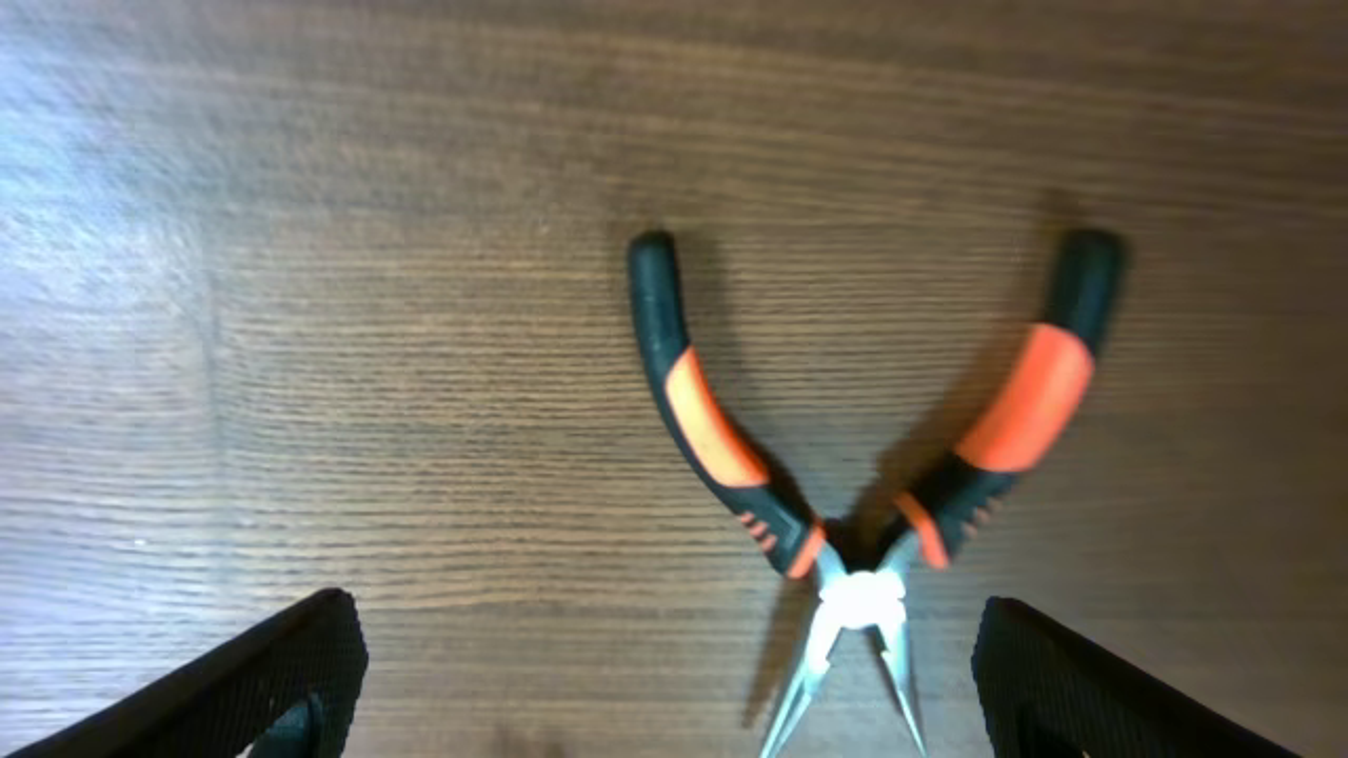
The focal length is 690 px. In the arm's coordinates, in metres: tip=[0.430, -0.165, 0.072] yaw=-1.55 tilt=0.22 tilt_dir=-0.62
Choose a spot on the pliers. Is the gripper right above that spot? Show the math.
Pliers: pixel (948, 504)
Spot straight below the gripper: (626, 436)
Gap right in the image ≈ 0.078 m
Gap up in the image ≈ -0.016 m
Image right, in the arm's axes = (cos(yaw), sin(yaw)) = (cos(-1.55), sin(-1.55)) = (0.021, -1.000)
Image up, in the arm's axes = (-sin(yaw), cos(yaw)) = (1.000, 0.021)
Move = gap right · image right + gap up · image up = 0.078 · (0.021, -1.000) + (-0.016) · (1.000, 0.021) = (-0.014, -0.078) m
Goal = tip + move = (0.430, -0.165) + (-0.014, -0.078) = (0.416, -0.243) m
Distance to move = √((-0.014)² + (-0.078)²) = 0.079 m
Lined up (within 0.02 m)? 0.079 ≥ 0.02, so no
